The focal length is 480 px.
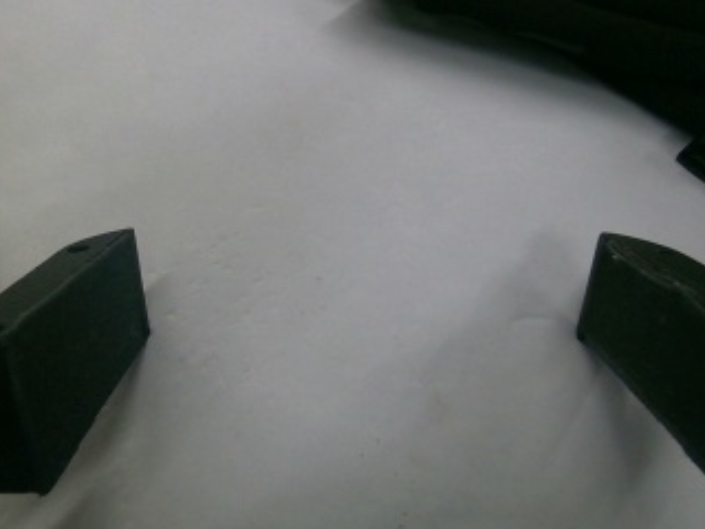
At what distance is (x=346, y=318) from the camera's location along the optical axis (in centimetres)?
10.0

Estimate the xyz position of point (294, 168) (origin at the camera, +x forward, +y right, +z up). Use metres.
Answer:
(0.114, -0.014, 0.023)

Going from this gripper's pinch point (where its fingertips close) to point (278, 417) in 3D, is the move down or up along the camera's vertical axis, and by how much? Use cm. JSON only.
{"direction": "down", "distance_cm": 2.7}

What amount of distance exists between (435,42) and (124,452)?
0.415 ft

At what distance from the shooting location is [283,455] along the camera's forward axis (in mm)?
88

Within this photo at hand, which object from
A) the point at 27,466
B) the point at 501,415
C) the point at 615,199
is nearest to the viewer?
the point at 27,466

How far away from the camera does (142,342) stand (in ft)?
0.305

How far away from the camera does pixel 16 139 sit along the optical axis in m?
0.113

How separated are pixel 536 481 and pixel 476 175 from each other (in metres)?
0.068

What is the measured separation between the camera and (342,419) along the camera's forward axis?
0.091 m

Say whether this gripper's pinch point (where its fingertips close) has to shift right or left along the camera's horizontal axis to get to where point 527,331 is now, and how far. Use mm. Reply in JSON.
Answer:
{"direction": "right", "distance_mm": 31}

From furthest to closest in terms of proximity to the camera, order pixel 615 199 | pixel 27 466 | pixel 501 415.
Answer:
pixel 615 199 → pixel 501 415 → pixel 27 466

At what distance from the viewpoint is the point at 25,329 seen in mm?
59

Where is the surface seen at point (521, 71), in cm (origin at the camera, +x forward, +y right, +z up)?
(13.2, 4.6, 5.3)

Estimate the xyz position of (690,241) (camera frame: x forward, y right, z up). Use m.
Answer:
(0.113, 0.078, 0.005)

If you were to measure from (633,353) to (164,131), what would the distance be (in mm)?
110

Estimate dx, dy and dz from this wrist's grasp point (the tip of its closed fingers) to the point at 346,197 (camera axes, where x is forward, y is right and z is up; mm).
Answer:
(0, -7, 18)

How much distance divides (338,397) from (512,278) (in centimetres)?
4.6

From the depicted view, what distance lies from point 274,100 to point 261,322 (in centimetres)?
6.0

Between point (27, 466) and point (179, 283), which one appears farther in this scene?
point (179, 283)

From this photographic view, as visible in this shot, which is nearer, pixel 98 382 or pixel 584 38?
pixel 98 382

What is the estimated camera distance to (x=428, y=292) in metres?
0.103

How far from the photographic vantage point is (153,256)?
10.3cm

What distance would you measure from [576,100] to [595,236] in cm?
4.1

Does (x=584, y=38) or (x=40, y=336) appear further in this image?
(x=584, y=38)

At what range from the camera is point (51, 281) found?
0.068 meters

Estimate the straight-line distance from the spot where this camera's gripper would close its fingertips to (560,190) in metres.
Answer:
0.049
